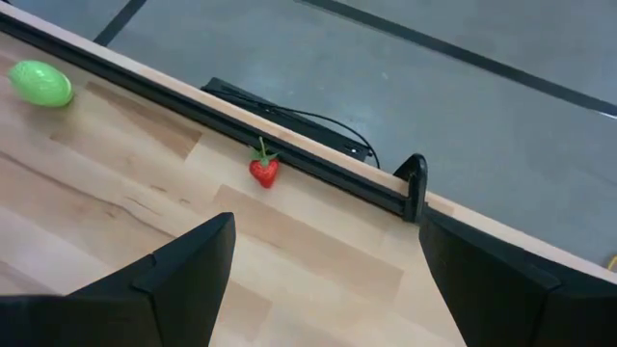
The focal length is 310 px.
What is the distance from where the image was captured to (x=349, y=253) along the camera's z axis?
341 mm

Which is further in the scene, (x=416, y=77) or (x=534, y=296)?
(x=416, y=77)

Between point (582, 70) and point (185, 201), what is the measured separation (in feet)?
6.642

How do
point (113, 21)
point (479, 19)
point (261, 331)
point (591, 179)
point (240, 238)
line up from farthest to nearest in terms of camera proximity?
1. point (479, 19)
2. point (113, 21)
3. point (591, 179)
4. point (240, 238)
5. point (261, 331)

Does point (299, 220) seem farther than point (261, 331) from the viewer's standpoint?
Yes

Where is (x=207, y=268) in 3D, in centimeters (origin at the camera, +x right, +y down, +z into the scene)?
(-2.6, 2.5, 8.1)

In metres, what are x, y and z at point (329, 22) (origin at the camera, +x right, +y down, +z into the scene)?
(0.108, -0.768, 1.591)

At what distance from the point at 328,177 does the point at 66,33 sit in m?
0.404

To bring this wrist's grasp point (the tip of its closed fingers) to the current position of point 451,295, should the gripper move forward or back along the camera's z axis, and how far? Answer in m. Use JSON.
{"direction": "back", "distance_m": 0.020}

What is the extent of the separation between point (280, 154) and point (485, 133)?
4.421 feet

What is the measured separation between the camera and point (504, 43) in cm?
161.3

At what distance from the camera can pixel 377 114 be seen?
1414 millimetres

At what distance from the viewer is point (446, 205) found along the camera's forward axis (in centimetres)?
35.4

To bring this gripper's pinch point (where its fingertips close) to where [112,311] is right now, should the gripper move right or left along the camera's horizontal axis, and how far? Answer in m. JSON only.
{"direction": "left", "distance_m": 0.040}

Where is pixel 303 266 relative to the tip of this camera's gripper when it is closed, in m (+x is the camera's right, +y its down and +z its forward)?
(-0.016, 0.081, 0.225)

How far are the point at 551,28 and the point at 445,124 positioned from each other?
0.920 metres

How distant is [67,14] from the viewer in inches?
60.05

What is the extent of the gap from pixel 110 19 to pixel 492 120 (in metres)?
1.895

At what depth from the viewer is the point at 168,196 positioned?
35.5cm

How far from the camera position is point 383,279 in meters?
0.333

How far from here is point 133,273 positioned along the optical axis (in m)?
0.064

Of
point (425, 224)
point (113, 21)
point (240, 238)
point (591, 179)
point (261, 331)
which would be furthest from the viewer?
point (113, 21)

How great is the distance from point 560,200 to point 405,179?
1.336 metres

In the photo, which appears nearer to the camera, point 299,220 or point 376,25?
point 299,220

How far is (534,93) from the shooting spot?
149.6 cm

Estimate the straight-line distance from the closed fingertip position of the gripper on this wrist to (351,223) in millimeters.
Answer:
249

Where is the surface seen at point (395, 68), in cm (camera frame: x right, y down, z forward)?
(42.5, -50.5, 151.3)
